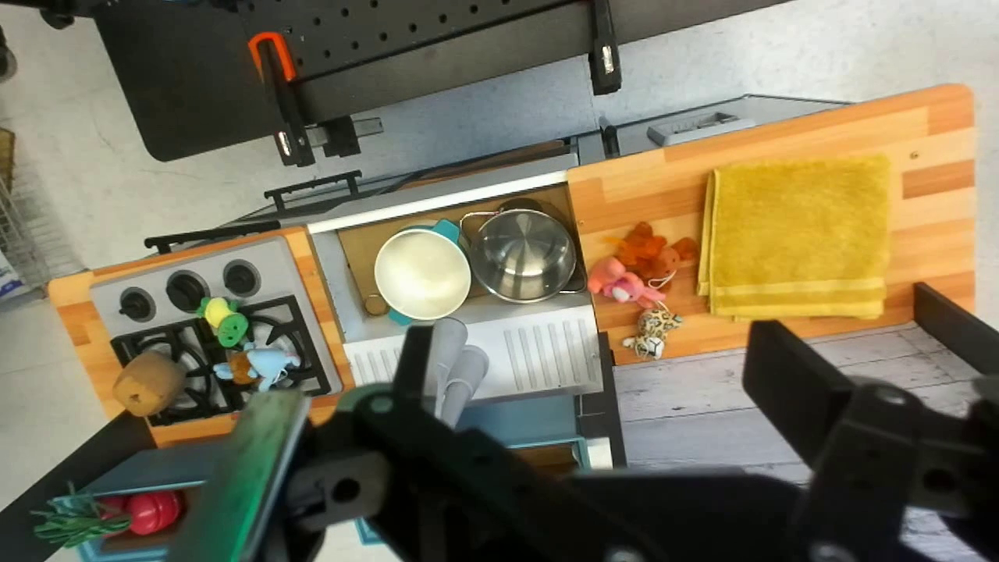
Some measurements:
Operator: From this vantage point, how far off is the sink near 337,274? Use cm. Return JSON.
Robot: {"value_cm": 75.1}
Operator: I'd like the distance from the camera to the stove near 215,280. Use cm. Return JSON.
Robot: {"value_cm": 72.4}
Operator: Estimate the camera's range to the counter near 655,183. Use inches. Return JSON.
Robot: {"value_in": 24.6}
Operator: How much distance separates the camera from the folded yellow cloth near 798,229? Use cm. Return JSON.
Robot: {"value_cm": 59.9}
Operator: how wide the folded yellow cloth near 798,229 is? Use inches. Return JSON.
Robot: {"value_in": 7.5}
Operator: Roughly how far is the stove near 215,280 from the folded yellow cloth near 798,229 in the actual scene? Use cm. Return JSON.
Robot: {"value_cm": 68.6}
